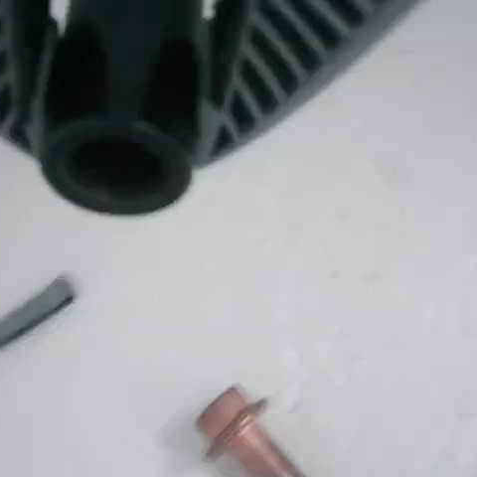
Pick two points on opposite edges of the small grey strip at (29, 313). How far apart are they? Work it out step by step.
Actual size ≈ 1.4 cm
Edge pixels: (23, 304), (38, 325)
Size in pixels = √((38 − 23)² + (325 − 304)²) = 26 px
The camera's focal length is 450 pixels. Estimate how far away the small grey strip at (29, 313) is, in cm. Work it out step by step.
Distance = focal length × actual size / size in pixels = 450 × 1.4 / 26 = 24.2 cm
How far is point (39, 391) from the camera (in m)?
0.257
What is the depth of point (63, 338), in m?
0.254
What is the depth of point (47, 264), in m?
0.245
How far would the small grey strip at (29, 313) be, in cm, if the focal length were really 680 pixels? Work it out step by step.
Distance = focal length × actual size / size in pixels = 680 × 1.4 / 26 = 36.6 cm
